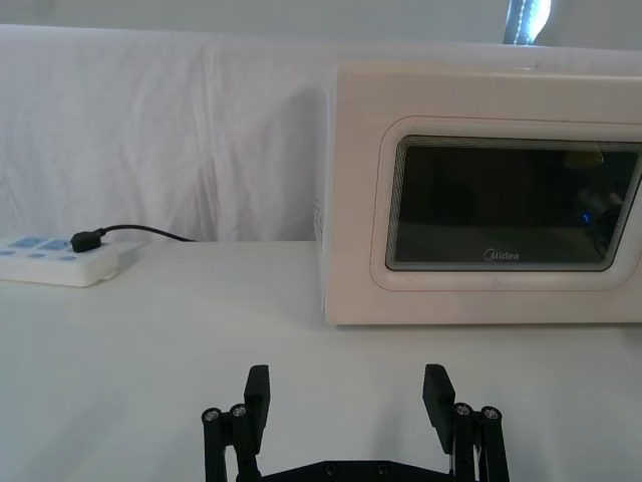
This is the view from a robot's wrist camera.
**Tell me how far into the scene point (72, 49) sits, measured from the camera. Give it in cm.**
about 57.5cm

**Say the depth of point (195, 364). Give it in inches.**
about 14.0in

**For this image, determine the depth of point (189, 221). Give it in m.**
about 0.685m

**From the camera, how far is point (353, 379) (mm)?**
about 339mm

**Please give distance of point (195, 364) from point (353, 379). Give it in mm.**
about 142mm

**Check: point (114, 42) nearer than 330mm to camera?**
no

